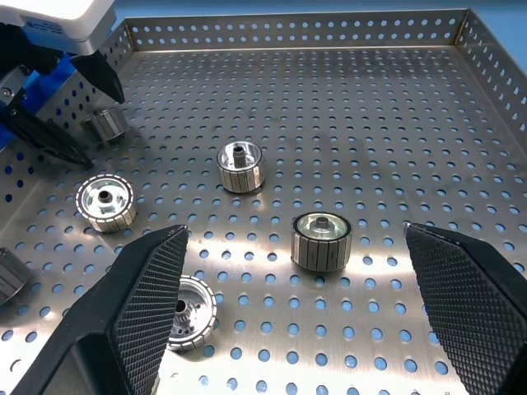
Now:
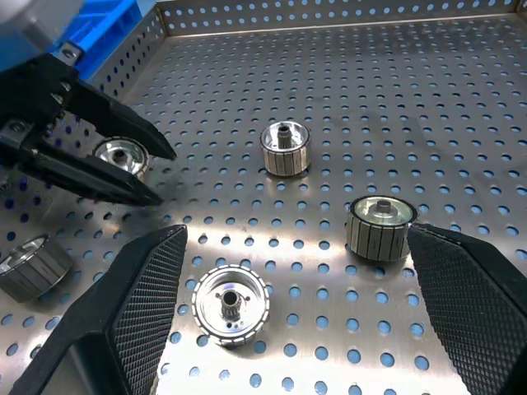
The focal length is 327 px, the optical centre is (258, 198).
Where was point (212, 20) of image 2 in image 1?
[180, 38]
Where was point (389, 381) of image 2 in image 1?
[321, 378]
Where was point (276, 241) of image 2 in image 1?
[228, 253]
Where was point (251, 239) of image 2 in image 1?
[206, 251]
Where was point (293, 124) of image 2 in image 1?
[247, 144]
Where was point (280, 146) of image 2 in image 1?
[235, 165]
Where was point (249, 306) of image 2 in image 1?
[199, 313]
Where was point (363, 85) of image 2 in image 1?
[317, 107]
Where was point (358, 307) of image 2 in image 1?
[299, 313]
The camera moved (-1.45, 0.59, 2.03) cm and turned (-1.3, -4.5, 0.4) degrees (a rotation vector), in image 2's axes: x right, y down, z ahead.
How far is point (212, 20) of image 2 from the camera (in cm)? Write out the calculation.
Match in image 1: (180, 38)
Lens distortion: small
With the camera's turn undone = (180, 38) rotated by (1.3, 4.5, -0.4) degrees = (205, 32)
Parallax in y = 32 - 20 = 12 px
Pixels from centre = 32 - 198 = -166 px
Depth = (focal length * move down - pixels from centre * move ahead) / parallax = (327 * 0.59 - (-166) * 2.03) / 12 = (192.93 - (-336.98)) / 12 = 529.91 / 12 = 44.2 cm
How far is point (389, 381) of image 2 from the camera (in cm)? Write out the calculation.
Match in image 1: (321, 378)
Lens distortion: small
With the camera's turn undone = (321, 378) rotated by (1.3, 4.5, -0.4) degrees = (348, 371)
Parallax in x = 348 - 389 = -41 px
Pixels from centre = 348 - 258 = 90 px
Depth = (focal length * move right - pixels from centre * move ahead) / parallax = (327 * (-1.45) - 90 * 2.03) / (-41) = (-474.15 - 182.7) / (-41) = -656.85 / (-41) = 16.0 cm
